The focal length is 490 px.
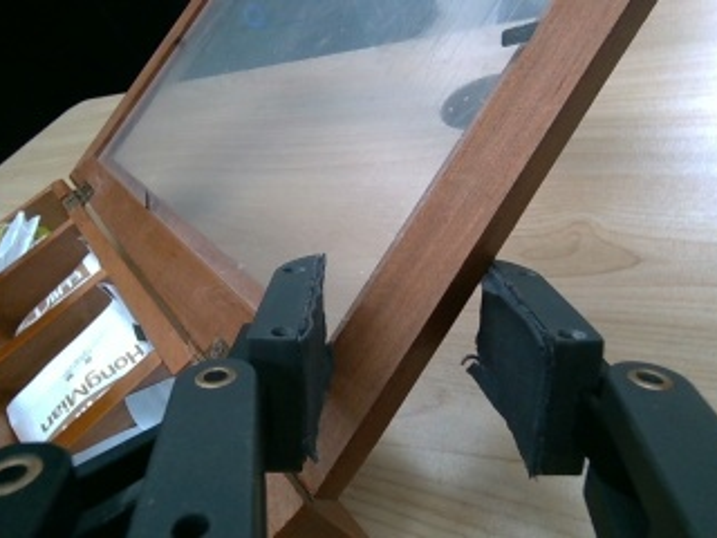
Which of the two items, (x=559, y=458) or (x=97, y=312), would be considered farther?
(x=97, y=312)

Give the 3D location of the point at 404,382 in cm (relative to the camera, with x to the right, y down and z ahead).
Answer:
(0.8, 1.9, 8.4)

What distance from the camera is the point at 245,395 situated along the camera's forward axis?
0.206ft

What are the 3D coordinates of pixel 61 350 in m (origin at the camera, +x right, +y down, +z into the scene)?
(-0.108, 0.030, 0.177)

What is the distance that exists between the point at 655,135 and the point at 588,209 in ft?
0.15

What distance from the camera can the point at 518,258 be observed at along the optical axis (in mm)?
177

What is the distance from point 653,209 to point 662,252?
0.02m

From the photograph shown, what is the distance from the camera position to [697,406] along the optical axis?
61 millimetres

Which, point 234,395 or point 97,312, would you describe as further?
point 97,312

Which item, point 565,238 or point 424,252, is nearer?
point 424,252

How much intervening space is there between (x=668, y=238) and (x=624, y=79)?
10.2cm

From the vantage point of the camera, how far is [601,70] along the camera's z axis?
8.2 centimetres

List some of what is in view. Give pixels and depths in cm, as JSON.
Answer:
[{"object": "raised lid", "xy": [451, 214], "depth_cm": 8.6}]

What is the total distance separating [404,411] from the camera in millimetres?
154

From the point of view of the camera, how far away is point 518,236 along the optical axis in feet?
0.60

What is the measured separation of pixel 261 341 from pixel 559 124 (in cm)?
6.0

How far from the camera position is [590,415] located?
0.07m

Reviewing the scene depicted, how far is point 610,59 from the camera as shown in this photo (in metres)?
0.08
